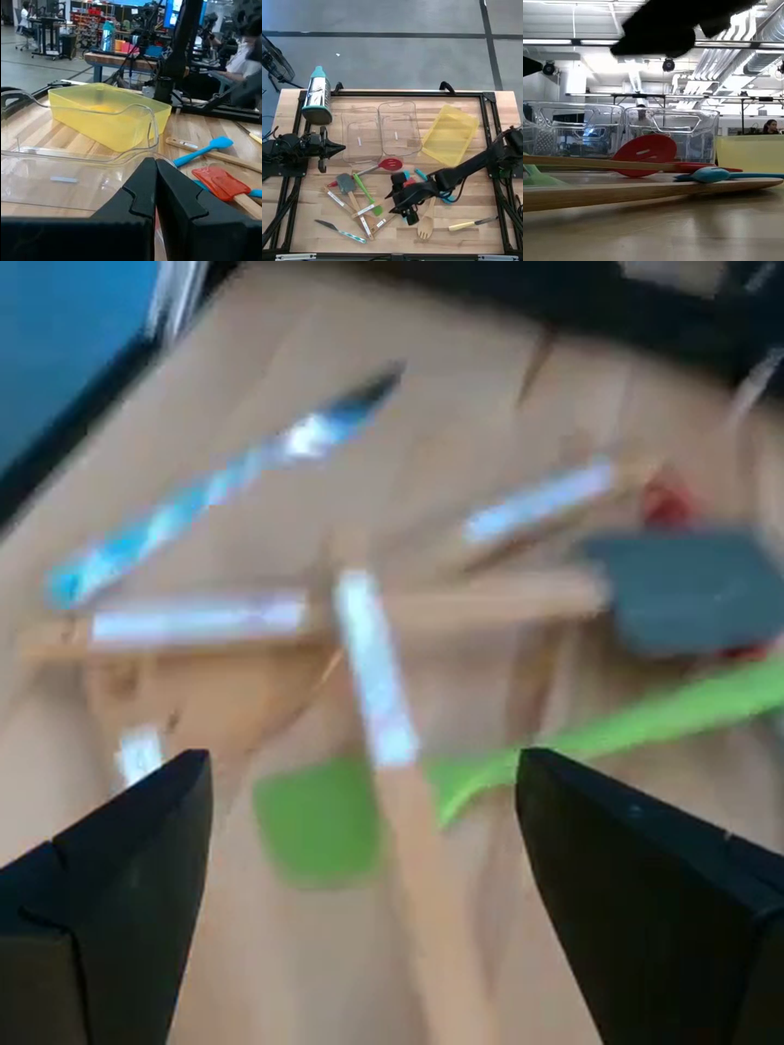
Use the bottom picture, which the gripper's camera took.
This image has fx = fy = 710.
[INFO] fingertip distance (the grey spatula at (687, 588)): 0.220 meters.
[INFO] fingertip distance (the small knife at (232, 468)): 0.247 meters.
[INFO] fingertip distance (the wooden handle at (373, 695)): 0.125 meters.
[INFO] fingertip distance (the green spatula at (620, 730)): 0.167 meters.
